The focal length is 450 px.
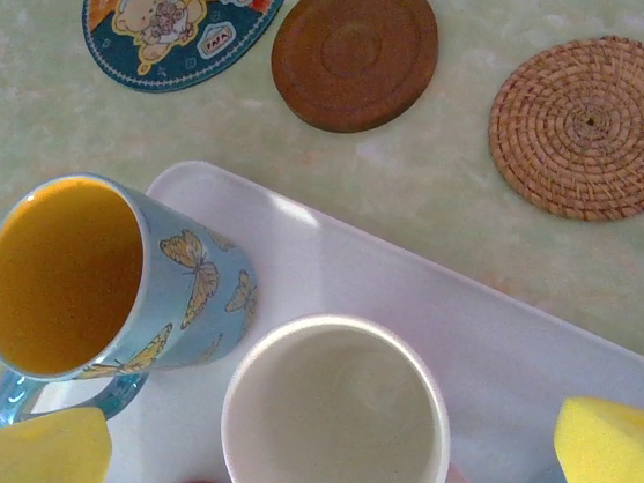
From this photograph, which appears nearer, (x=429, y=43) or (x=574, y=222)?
(x=574, y=222)

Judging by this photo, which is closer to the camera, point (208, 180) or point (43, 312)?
point (43, 312)

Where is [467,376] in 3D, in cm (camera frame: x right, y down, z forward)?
(7.8, 7.2, 23.9)

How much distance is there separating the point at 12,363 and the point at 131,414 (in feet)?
0.41

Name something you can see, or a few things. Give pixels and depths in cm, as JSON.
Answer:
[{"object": "white cup", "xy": [334, 422], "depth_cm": 23.4}, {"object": "woven coaster", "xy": [589, 126], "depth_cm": 24.8}]

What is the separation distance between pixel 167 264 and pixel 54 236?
0.07m

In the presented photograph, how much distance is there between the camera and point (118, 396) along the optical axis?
0.842 ft

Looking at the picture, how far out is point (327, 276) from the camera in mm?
270

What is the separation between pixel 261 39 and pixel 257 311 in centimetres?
19.3

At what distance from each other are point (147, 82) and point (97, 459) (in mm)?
311

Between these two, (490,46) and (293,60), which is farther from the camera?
(293,60)

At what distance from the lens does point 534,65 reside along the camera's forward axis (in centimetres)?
26.3

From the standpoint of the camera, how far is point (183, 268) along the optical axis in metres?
0.19

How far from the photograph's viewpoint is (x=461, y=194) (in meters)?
0.26

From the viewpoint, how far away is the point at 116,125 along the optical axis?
0.34 meters

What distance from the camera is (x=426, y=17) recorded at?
28.1cm

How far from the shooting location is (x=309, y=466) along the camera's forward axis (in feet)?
0.63

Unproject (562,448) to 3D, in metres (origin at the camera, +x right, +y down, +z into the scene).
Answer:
(0.050, 0.043, 0.091)
